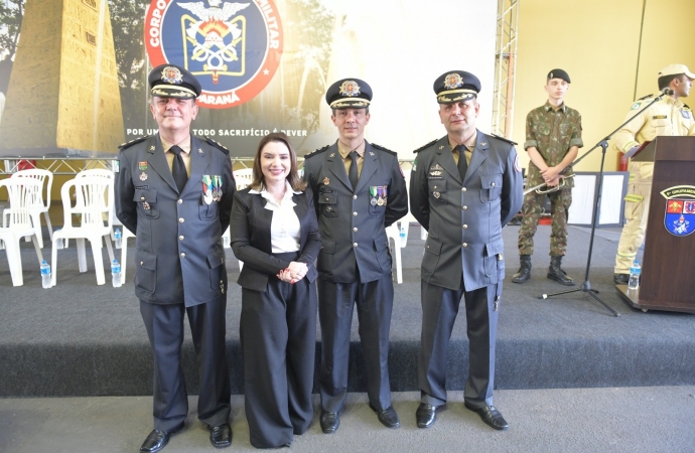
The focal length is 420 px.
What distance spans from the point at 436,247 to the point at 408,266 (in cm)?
213

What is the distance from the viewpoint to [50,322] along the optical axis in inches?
102

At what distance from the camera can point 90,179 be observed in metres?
3.69

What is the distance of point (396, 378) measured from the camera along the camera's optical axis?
94.3 inches

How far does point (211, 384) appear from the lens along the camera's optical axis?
76.8 inches

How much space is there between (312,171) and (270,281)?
1.91 ft

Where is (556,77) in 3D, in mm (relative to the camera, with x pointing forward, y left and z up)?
(3307, -1644, 1176)

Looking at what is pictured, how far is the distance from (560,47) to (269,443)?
26.5 ft

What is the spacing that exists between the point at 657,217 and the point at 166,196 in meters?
2.95

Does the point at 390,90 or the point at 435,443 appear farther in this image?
the point at 390,90

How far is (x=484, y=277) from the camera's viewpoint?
199cm

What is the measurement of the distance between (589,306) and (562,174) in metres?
1.09

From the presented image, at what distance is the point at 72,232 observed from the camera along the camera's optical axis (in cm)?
353

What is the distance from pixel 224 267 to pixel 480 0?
4.77 metres

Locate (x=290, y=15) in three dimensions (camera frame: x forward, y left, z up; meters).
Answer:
(5.01, 0.68, 2.51)

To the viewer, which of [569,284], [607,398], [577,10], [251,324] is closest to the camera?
[251,324]

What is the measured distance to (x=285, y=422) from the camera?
1.88m

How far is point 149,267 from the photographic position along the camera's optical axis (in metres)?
1.81

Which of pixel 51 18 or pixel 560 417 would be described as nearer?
pixel 560 417

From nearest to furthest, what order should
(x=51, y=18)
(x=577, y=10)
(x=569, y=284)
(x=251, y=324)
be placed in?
(x=251, y=324), (x=569, y=284), (x=51, y=18), (x=577, y=10)

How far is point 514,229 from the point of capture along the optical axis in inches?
242

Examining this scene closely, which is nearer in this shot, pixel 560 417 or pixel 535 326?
pixel 560 417

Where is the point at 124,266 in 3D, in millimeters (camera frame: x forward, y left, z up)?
(3596, 1908, -340)
